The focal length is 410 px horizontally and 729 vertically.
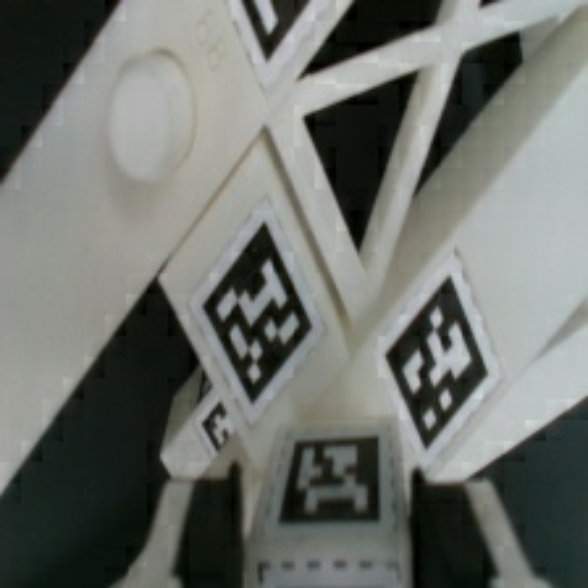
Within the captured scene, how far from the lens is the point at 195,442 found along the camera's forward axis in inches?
7.21

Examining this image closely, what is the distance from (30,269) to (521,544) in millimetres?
247

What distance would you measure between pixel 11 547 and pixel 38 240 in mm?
174

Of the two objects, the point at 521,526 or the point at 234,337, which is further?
the point at 521,526

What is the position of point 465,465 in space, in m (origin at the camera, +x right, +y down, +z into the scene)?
(0.079, 0.047, 0.195)

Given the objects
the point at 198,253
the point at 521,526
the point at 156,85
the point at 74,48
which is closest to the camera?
the point at 156,85

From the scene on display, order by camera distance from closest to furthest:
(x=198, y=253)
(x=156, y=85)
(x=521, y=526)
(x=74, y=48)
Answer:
(x=156, y=85)
(x=198, y=253)
(x=74, y=48)
(x=521, y=526)

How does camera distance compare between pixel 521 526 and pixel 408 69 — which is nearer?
pixel 408 69

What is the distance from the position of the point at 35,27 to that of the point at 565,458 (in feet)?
0.950

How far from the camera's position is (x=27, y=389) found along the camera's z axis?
103 mm

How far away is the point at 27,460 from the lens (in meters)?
0.211

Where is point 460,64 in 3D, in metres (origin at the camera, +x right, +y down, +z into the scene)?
(0.074, -0.058, 0.190)

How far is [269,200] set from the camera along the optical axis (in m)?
0.098

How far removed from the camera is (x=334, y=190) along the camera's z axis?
19.4 cm

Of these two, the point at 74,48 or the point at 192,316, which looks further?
the point at 74,48

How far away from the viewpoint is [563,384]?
19.3 cm

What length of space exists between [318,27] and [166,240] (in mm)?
45

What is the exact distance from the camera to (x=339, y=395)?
10.6 centimetres

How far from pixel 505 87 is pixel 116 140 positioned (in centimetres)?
10.5

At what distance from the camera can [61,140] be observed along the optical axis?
0.310 feet

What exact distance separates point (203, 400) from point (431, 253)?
0.114 metres

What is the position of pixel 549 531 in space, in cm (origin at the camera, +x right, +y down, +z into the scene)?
(14.2, 7.7, 23.4)

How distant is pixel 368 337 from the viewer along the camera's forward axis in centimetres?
10.4
